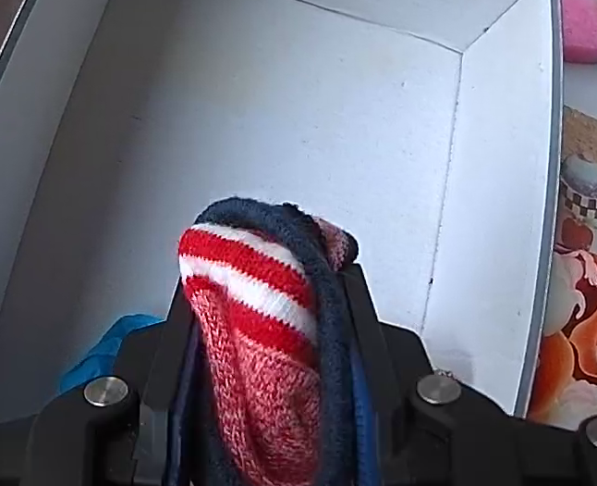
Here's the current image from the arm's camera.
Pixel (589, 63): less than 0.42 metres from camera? yes
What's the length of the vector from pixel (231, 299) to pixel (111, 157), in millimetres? 186
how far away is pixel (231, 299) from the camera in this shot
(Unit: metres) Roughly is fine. 0.10
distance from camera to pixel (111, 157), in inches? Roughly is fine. 10
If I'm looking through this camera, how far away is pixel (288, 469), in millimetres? 88
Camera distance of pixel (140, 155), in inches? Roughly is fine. 10
